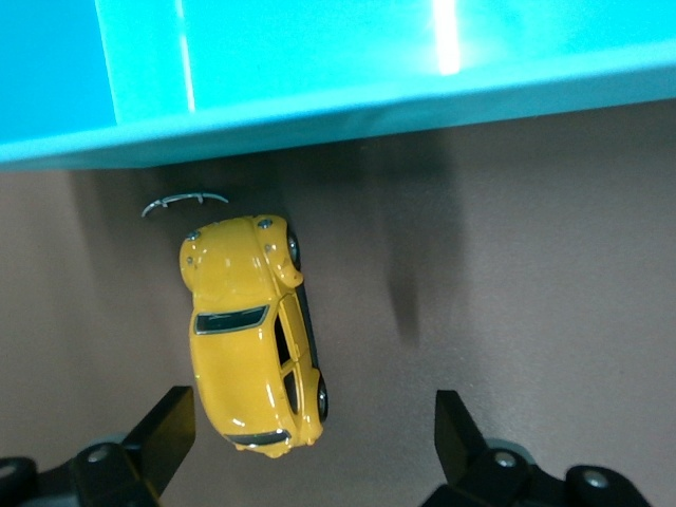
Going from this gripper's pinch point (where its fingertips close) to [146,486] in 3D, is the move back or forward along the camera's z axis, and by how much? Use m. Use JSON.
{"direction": "back", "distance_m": 0.076}

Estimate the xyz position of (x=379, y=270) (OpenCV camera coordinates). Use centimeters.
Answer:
(1.6, 0.5, 17.5)

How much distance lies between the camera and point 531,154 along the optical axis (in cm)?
16.0

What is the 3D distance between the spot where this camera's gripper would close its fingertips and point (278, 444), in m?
0.021

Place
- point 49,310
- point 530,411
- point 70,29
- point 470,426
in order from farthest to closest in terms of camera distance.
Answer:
1. point 49,310
2. point 530,411
3. point 70,29
4. point 470,426

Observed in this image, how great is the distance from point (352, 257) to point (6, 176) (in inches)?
6.50

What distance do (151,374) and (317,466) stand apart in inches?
3.59

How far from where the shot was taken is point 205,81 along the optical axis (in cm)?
17.3

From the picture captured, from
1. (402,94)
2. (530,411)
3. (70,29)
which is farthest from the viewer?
(530,411)

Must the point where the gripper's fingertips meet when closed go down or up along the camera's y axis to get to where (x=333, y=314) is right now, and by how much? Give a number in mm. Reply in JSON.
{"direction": "up", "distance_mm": 37}

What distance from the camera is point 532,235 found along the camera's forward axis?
164 millimetres

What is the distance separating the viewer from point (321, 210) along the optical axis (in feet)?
0.574

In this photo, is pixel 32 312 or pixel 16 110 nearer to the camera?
pixel 16 110

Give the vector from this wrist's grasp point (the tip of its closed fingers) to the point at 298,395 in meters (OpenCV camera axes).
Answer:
(-0.007, -0.006, 0.002)

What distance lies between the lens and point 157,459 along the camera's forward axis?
12.3cm

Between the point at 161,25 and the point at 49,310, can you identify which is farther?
the point at 49,310

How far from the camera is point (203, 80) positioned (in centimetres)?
17.3

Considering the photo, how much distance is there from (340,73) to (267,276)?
3.43 inches

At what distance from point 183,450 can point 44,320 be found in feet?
0.362

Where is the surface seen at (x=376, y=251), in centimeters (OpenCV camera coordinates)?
(1.5, -0.3, 17.4)

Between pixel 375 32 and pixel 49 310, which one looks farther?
pixel 49 310

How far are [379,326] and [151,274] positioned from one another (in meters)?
0.107

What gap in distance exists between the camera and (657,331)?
164mm

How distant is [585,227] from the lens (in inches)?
6.34

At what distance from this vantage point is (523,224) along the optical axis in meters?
0.164

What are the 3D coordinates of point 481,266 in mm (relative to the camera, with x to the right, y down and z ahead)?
(58, 4, 169)

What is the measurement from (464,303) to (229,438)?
11.2 cm
